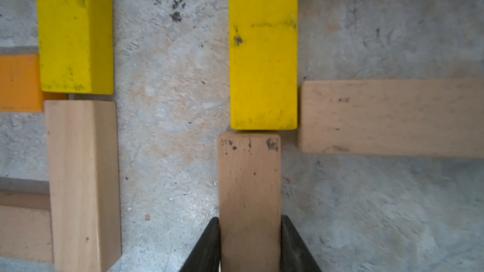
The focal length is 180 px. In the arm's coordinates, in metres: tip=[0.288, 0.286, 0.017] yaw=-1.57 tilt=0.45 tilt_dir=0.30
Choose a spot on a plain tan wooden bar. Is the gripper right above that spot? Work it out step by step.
Plain tan wooden bar: at (249, 187)
Going straight down, the gripper lands at: (248, 224)
Offset right in the picture ≈ 0.002 m
Offset up in the picture ≈ 0.023 m
Picture right, in the arm's axes = (cos(yaw), sin(yaw)) = (cos(-1.57), sin(-1.57)) = (0.001, -1.000)
Picture up, in the arm's axes = (-sin(yaw), cos(yaw)) = (1.000, 0.001)
Move = offset right × picture right + offset up × picture up = 0.002 × (0.001, -1.000) + 0.023 × (1.000, 0.001) = (0.023, -0.002) m
Goal = tip + move = (0.288, 0.286) + (0.023, -0.002) = (0.311, 0.284) m
Length of the move = √(0.023² + (-0.002)²) = 0.023 m
Lined up (within 0.02 m)? 0.023 ≥ 0.02, so no
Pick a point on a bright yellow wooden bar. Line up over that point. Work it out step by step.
Bright yellow wooden bar: at (264, 41)
Going straight down, the gripper lands at: (248, 224)
Offset right in the picture ≈ 0.007 m
Offset up in the picture ≈ 0.084 m
Picture right, in the arm's axes = (cos(yaw), sin(yaw)) = (cos(-1.57), sin(-1.57)) = (0.001, -1.000)
Picture up, in the arm's axes = (-sin(yaw), cos(yaw)) = (1.000, 0.001)
Move = offset right × picture right + offset up × picture up = 0.007 × (0.001, -1.000) + 0.084 × (1.000, 0.001) = (0.084, -0.007) m
Goal = tip + move = (0.288, 0.286) + (0.084, -0.007) = (0.372, 0.279) m
Length of the move = √(0.084² + (-0.007)²) = 0.084 m
Lined up already (within 0.02 m)? 0.084 ≥ 0.02, so no
